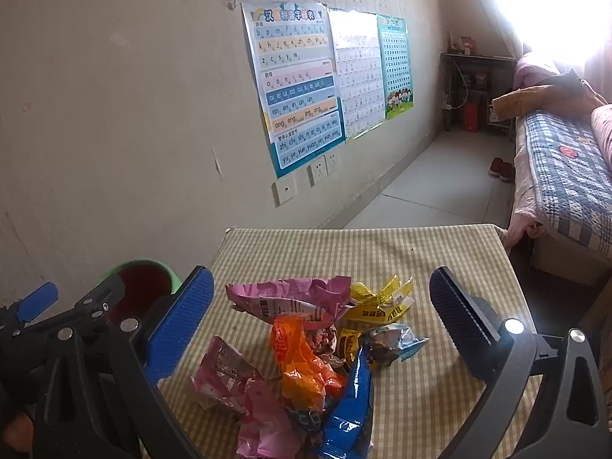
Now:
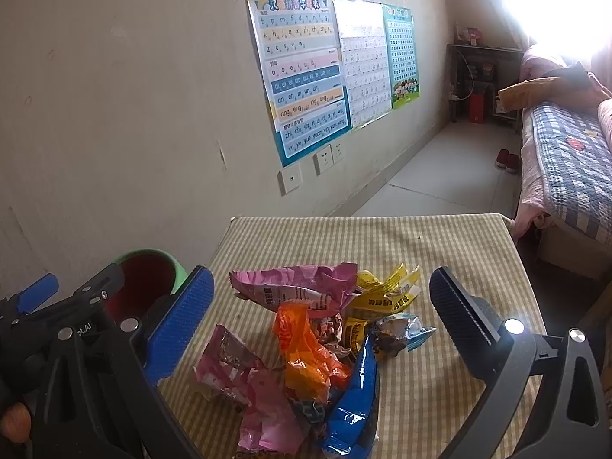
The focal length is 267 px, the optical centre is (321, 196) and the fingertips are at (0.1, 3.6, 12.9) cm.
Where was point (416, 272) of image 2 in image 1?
[409, 283]
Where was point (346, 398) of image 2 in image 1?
[341, 407]
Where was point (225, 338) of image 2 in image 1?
[222, 349]
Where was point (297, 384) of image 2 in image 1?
[293, 393]
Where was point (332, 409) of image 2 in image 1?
[327, 417]
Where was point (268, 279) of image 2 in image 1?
[263, 292]
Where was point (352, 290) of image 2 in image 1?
[346, 302]
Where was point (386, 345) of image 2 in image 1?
[380, 355]
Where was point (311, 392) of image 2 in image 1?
[307, 401]
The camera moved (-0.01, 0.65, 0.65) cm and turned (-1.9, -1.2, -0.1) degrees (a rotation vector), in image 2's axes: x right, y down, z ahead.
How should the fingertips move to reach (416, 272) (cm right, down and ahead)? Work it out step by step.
Same point in image 1: (409, 283)
Lens distortion: small
With the camera's turn undone = (409, 283) rotated by (1.9, 1.2, 0.1) degrees = (414, 274)
Shift in x = 414 - 416 = -2 px, too small to triangulate
Estimated depth ≈ 32.2 cm
Right of the camera ≈ 12.3 cm
Down from the camera ≈ 9.9 cm
From the fingertips = (right, down, depth) - fingertips = (12.3, 9.9, 32.2) - (0.1, 3.6, 12.9) = (12.2, 6.3, 19.3) cm
Would closing now pinch that exact spot? no
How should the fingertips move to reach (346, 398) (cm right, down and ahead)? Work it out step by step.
Same point in image 1: (341, 407)
Lens distortion: too large to triangulate
Estimated depth ≈ 16.0 cm
Right of the camera ≈ 1.9 cm
Down from the camera ≈ 15.4 cm
From the fingertips = (right, down, depth) - fingertips = (1.9, 15.4, 16.0) - (0.1, 3.6, 12.9) = (1.8, 11.8, 3.1) cm
Would closing now pinch that exact spot? no
